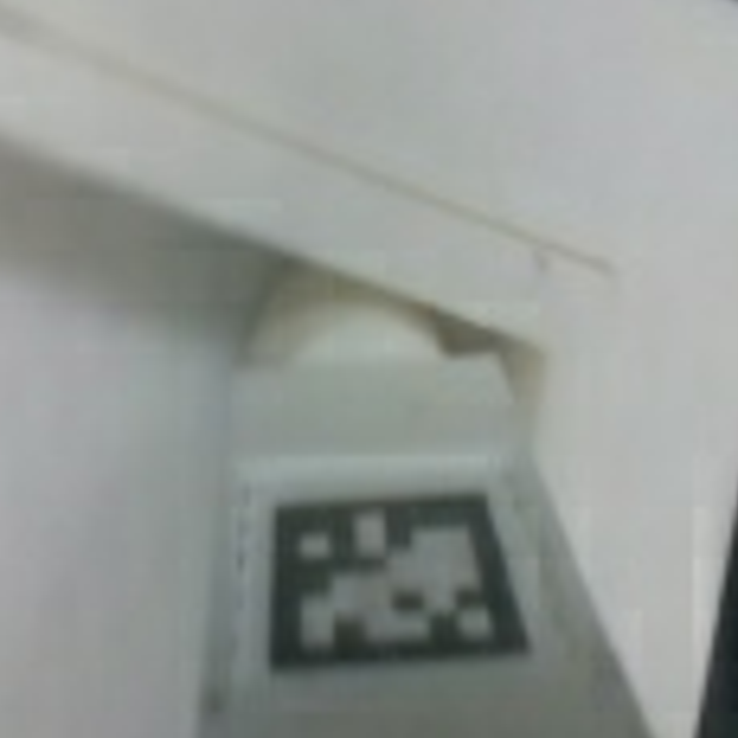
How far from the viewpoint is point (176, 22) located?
113mm

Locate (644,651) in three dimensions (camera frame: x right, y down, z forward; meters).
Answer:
(0.035, 0.020, 0.130)

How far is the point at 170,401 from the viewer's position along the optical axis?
0.146 m

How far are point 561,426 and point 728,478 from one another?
0.071ft

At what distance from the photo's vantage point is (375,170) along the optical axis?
118mm

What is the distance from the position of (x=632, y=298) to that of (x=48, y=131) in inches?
2.73

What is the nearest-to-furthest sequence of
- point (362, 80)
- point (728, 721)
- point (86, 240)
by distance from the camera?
1. point (362, 80)
2. point (86, 240)
3. point (728, 721)

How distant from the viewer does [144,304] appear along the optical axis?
143mm

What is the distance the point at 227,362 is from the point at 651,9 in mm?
64

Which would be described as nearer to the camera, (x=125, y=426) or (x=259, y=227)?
(x=259, y=227)

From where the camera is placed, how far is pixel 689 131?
12.2 cm

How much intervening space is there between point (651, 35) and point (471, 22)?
2.1 centimetres

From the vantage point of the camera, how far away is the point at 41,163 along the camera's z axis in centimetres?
13.9

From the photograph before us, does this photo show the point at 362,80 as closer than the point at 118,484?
Yes

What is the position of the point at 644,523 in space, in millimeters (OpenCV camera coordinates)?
(35, 11, 128)

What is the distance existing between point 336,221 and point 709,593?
5.5cm

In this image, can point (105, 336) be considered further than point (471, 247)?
Yes

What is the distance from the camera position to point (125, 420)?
146mm

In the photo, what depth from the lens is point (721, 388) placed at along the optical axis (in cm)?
12.6

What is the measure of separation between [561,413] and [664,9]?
2.9cm

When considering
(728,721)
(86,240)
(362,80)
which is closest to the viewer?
(362,80)

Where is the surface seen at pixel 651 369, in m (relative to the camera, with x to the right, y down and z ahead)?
(0.035, 0.000, 0.125)

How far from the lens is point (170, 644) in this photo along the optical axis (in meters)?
0.151
